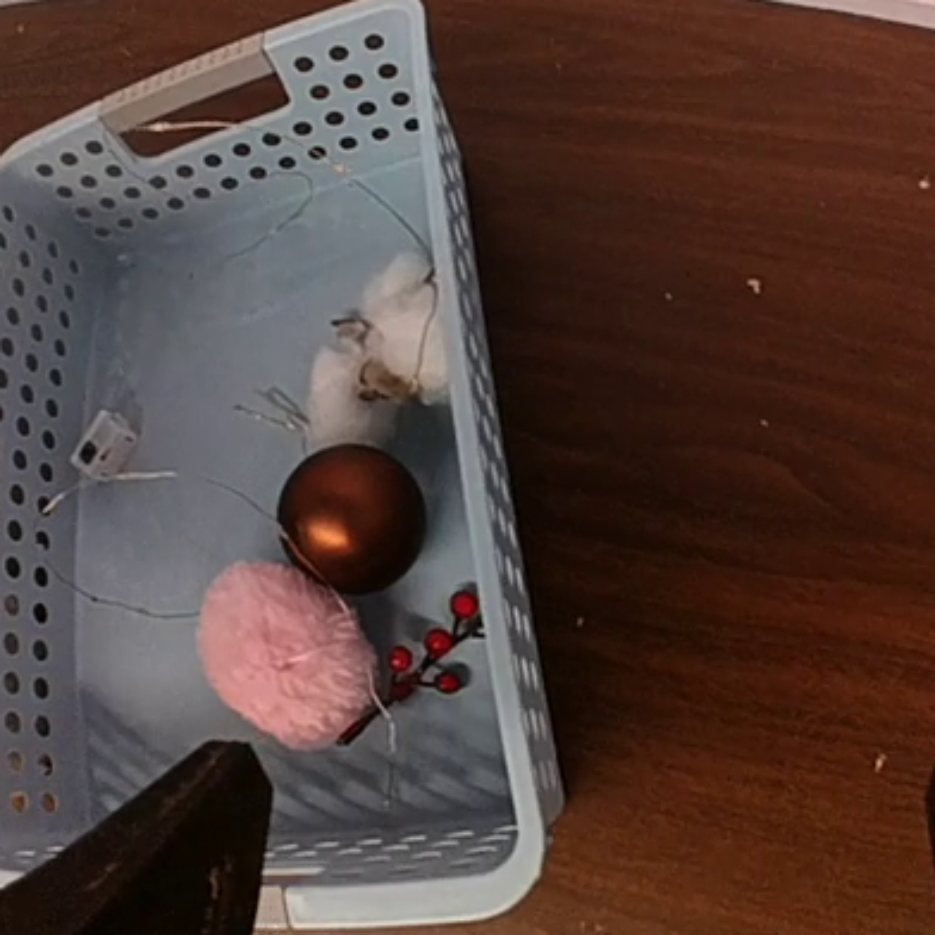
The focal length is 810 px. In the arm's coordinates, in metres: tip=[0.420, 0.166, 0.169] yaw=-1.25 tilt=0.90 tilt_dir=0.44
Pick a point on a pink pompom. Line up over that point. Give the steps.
Pink pompom: at (282, 649)
Going straight down, the gripper lands at: (676, 770)
Offset right in the picture ≈ -0.110 m
Offset up in the picture ≈ 0.033 m
Picture right, in the arm's axes = (cos(yaw), sin(yaw)) = (cos(-1.25), sin(-1.25)) = (0.315, -0.949)
Picture up, in the arm's axes = (-sin(yaw), cos(yaw)) = (0.949, 0.315)
Move = offset right × picture right + offset up × picture up = -0.110 × (0.315, -0.949) + 0.033 × (0.949, 0.315) = (-0.003, 0.115) m
New position = tip + move = (0.420, 0.166) + (-0.003, 0.115) = (0.417, 0.281) m
Distance to move = √((-0.003)² + 0.115²) = 0.115 m
Already lined up (within 0.02 m)? 0.115 ≥ 0.02, so no
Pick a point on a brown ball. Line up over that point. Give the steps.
Brown ball: at (351, 516)
Going straight down, the gripper lands at: (676, 770)
Offset right in the picture ≈ -0.092 m
Offset up in the picture ≈ 0.076 m
Picture right, in the arm's axes = (cos(yaw), sin(yaw)) = (cos(-1.25), sin(-1.25)) = (0.315, -0.949)
Picture up, in the arm's axes = (-sin(yaw), cos(yaw)) = (0.949, 0.315)
Move = offset right × picture right + offset up × picture up = -0.092 × (0.315, -0.949) + 0.076 × (0.949, 0.315) = (0.043, 0.111) m
New position = tip + move = (0.420, 0.166) + (0.043, 0.111) = (0.463, 0.277) m
Distance to move = √(0.043² + 0.111²) = 0.119 m
Already lined up (within 0.02 m)? 0.119 ≥ 0.02, so no
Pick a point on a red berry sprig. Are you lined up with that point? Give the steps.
Red berry sprig: at (432, 654)
Going straight down, the gripper lands at: (676, 770)
Offset right in the picture ≈ -0.074 m
Offset up in the picture ≈ 0.037 m
Picture right, in the arm's axes = (cos(yaw), sin(yaw)) = (cos(-1.25), sin(-1.25)) = (0.315, -0.949)
Picture up, in the arm's axes = (-sin(yaw), cos(yaw)) = (0.949, 0.315)
Move = offset right × picture right + offset up × picture up = -0.074 × (0.315, -0.949) + 0.037 × (0.949, 0.315) = (0.012, 0.082) m
New position = tip + move = (0.420, 0.166) + (0.012, 0.082) = (0.432, 0.248) m
Distance to move = √(0.012² + 0.082²) = 0.083 m
Lined up (within 0.02 m)? 0.083 ≥ 0.02, so no
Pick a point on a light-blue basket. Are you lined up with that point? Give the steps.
Light-blue basket: at (3, 423)
Going straight down, the gripper lands at: (676, 770)
Offset right in the picture ≈ -0.251 m
Offset up in the picture ≈ 0.110 m
Picture right, in the arm's axes = (cos(yaw), sin(yaw)) = (cos(-1.25), sin(-1.25)) = (0.315, -0.949)
Picture up, in the arm's axes = (-sin(yaw), cos(yaw)) = (0.949, 0.315)
Move = offset right × picture right + offset up × picture up = -0.251 × (0.315, -0.949) + 0.110 × (0.949, 0.315) = (0.025, 0.273) m
New position = tip + move = (0.420, 0.166) + (0.025, 0.273) = (0.445, 0.439) m
Distance to move = √(0.025² + 0.273²) = 0.274 m
Lined up (within 0.02 m)? 0.274 ≥ 0.02, so no
